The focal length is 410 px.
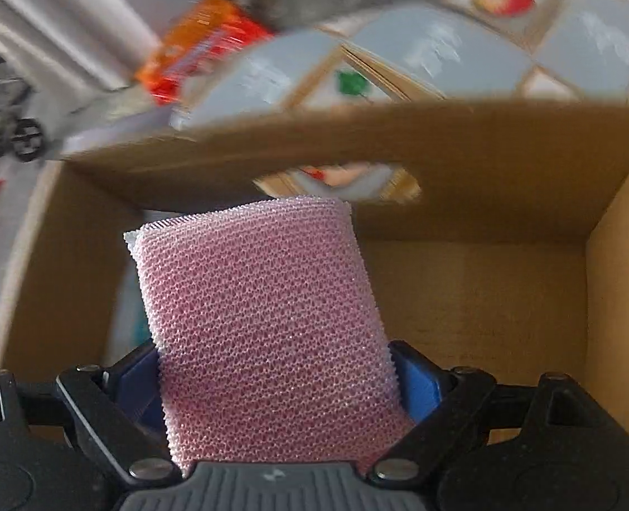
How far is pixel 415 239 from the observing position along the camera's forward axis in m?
0.24

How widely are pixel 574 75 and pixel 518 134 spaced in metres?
0.18

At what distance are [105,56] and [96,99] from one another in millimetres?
192

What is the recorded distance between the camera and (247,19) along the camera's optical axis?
113.0cm

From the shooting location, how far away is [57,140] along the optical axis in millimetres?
1312

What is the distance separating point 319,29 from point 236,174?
0.749 ft

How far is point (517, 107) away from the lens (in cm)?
14.0

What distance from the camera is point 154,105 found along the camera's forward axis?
3.809 ft

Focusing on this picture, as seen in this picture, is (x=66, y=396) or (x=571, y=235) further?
(x=571, y=235)

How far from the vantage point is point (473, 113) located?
0.15 metres

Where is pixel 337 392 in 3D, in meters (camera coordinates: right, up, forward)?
(0.007, -0.040, 0.119)

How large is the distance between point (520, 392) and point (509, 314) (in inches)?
5.68

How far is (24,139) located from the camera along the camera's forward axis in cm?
123.9

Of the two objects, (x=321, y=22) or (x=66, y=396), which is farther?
(x=321, y=22)

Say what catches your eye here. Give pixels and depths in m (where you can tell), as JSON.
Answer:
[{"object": "patterned tablecloth", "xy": [436, 43], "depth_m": 0.307}, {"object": "open cardboard box", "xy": [480, 155], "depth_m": 0.168}, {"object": "pink mesh sponge", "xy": [263, 322]}]

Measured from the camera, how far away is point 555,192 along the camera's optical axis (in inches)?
6.94

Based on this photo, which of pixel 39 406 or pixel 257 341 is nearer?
pixel 39 406

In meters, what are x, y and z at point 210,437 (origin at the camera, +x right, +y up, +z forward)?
(-0.030, -0.054, 0.113)
